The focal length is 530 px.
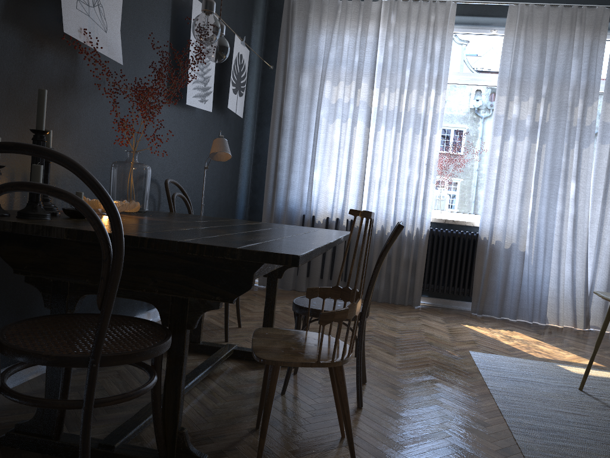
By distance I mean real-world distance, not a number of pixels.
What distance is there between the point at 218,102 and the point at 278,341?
112 inches

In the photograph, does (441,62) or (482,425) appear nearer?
(482,425)

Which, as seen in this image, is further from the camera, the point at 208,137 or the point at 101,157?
the point at 208,137

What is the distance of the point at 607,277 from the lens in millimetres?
4626

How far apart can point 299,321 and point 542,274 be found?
315 centimetres

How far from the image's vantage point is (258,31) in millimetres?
5016

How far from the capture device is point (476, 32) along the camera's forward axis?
5.06 metres

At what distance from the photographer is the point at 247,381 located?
2462 mm

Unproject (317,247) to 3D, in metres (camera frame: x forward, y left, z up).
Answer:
(1.60, -0.04, -0.03)

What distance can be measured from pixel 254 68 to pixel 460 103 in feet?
6.62

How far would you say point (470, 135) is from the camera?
202 inches

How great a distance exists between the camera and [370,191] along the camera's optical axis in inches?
193

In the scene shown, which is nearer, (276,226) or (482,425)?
(482,425)

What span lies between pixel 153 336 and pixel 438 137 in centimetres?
391

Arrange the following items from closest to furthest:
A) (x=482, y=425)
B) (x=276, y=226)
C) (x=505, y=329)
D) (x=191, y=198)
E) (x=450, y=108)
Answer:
(x=482, y=425) < (x=276, y=226) < (x=191, y=198) < (x=505, y=329) < (x=450, y=108)

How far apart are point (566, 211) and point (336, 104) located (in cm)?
226

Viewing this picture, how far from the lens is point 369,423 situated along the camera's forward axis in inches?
83.9

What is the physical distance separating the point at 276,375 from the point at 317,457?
36 centimetres

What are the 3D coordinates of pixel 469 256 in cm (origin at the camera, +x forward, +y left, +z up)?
(484, -151, -18)

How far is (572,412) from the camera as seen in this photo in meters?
2.47

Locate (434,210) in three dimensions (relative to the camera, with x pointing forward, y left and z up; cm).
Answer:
(500, -123, 25)

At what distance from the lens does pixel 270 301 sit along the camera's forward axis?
2.76 metres

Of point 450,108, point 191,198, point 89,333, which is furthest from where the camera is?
point 450,108
